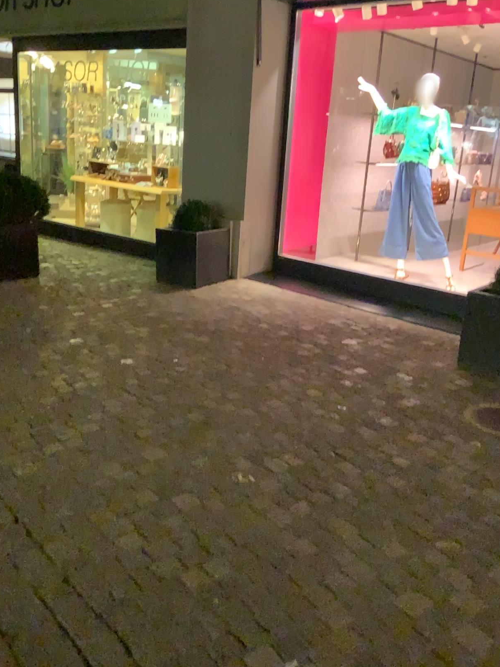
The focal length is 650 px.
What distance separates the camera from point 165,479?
2739 mm

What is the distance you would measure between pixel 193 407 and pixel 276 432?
50 cm

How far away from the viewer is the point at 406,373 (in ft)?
13.2

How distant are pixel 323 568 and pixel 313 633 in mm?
303

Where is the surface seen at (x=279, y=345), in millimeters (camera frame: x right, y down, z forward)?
(201, 85, 4401)

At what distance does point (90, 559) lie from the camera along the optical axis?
2.21 meters

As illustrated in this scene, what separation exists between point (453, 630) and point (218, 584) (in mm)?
730

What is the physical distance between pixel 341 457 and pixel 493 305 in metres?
1.74

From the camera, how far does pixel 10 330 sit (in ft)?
14.6

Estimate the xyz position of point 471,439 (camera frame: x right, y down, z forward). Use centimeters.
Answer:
(109, 52, 323)

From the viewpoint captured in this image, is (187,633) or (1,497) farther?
(1,497)

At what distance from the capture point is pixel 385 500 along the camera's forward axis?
2.64m

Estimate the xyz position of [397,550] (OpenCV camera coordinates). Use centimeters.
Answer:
(52, 77, 233)

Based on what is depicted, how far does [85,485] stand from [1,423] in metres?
0.74

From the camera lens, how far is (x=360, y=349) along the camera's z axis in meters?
4.43

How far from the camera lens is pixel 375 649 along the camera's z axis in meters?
1.88

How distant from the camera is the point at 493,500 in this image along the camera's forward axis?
2.69 meters

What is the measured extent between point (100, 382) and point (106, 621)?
188 cm

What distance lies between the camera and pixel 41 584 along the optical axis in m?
2.09
